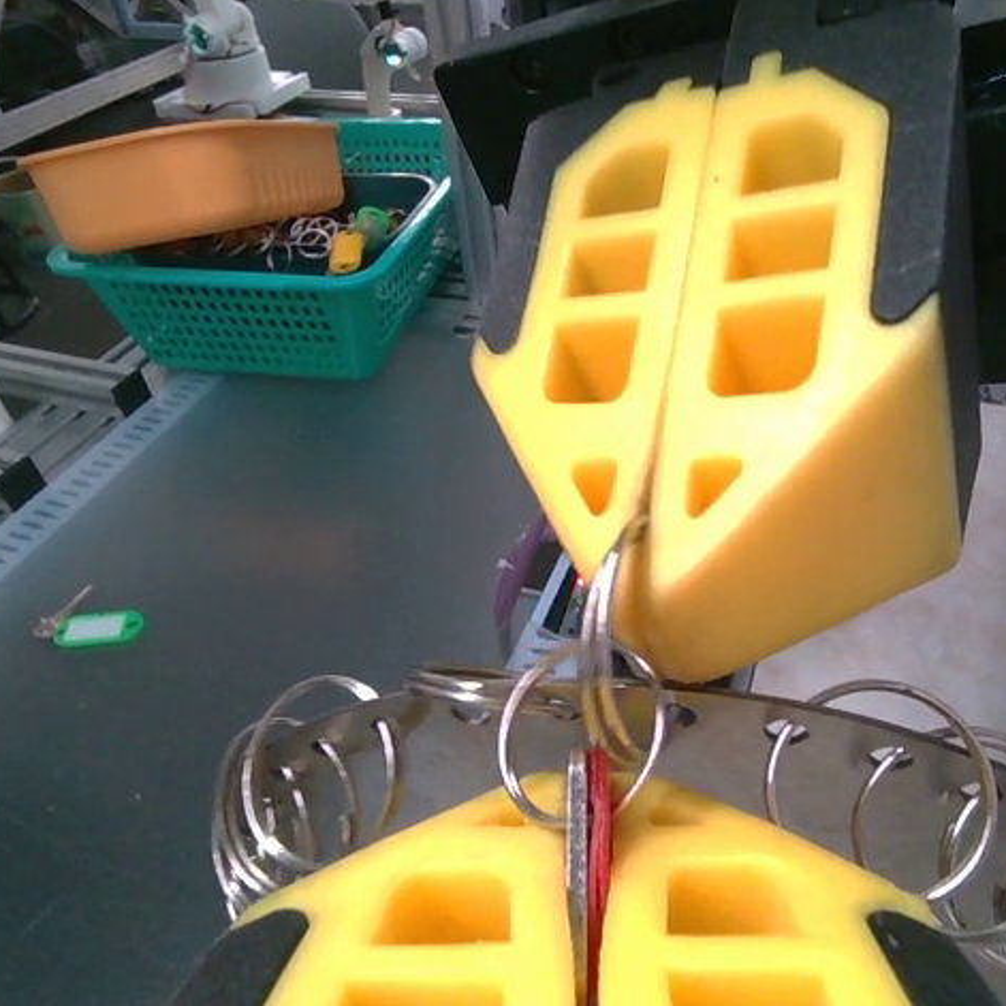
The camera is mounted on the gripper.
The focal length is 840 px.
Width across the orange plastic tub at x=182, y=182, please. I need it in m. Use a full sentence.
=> The orange plastic tub at x=182, y=182 is approximately 0.071 m in width.
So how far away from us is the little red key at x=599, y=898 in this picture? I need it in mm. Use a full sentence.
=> The camera is separated from the little red key at x=599, y=898 by 69 mm.
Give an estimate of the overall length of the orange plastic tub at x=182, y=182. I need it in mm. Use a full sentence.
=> Taking its longest dimension, the orange plastic tub at x=182, y=182 measures about 212 mm.
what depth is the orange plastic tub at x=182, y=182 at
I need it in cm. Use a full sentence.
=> The orange plastic tub at x=182, y=182 lies at roughly 55.8 cm from the camera.
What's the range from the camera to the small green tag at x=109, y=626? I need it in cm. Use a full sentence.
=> The range from the camera to the small green tag at x=109, y=626 is 48.6 cm.
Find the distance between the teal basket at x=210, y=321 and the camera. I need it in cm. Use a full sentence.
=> In this image, the depth of the teal basket at x=210, y=321 is roughly 63.0 cm.
